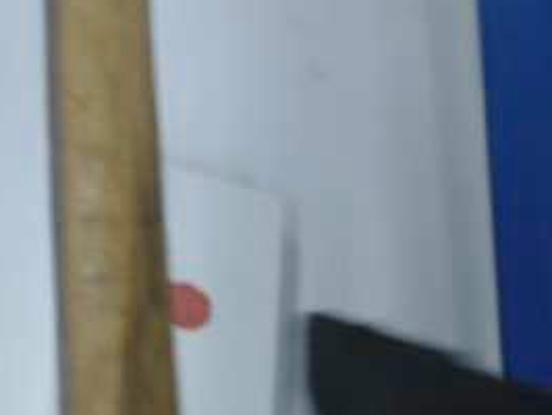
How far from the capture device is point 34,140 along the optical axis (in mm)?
414

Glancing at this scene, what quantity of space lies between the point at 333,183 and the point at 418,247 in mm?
35

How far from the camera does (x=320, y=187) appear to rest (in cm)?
44.7

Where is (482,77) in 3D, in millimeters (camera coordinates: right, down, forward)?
(74, -46, 501)

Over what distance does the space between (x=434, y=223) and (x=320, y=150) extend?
45mm

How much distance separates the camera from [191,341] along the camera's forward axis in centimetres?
37.8

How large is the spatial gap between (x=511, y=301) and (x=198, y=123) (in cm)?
11.7

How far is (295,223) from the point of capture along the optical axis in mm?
435

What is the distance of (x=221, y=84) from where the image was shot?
17.89 inches

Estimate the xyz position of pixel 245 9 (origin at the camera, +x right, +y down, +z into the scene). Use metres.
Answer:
(-0.011, -0.069, 0.477)

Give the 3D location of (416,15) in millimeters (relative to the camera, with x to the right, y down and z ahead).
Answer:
(50, -70, 506)

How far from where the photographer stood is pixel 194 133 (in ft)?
1.439

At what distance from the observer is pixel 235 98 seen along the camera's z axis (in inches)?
17.85

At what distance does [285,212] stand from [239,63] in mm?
59

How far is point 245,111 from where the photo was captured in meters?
0.452

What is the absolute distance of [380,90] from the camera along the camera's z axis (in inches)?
18.89

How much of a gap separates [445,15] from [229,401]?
200 millimetres
